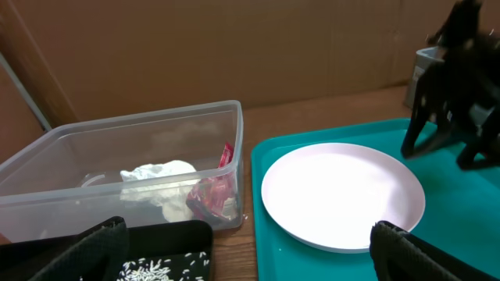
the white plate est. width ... 7.1 inches
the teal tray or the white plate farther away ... the white plate
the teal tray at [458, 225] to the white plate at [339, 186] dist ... 5.0 inches
